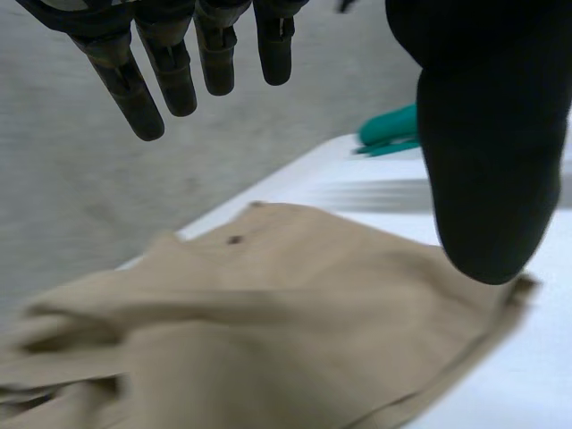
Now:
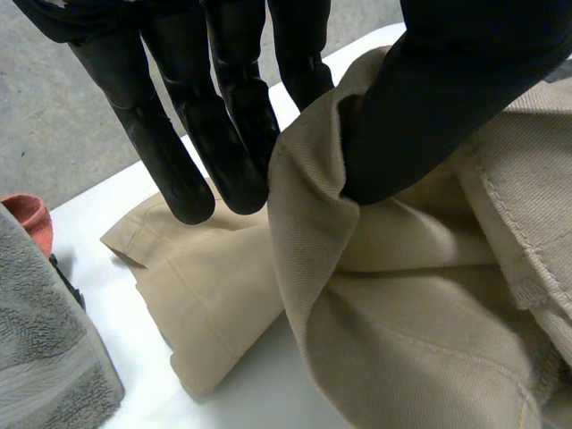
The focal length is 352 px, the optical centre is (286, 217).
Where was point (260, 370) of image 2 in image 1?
out of view
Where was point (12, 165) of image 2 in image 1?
out of view
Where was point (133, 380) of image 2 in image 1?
out of view
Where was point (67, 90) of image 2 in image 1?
[1, 222]
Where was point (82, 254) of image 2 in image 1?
out of view
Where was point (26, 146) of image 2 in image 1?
out of view
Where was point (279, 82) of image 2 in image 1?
[237, 195]
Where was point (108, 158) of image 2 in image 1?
[45, 291]
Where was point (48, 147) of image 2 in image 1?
out of view
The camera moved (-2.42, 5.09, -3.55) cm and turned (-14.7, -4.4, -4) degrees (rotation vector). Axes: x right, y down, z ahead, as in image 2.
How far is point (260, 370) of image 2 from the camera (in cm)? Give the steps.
Match in image 1: out of view, so can't triangulate
Depth ~ 20.7 cm
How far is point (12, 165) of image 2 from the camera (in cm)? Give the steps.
Match in image 1: out of view, so can't triangulate
Depth ~ 56.5 cm
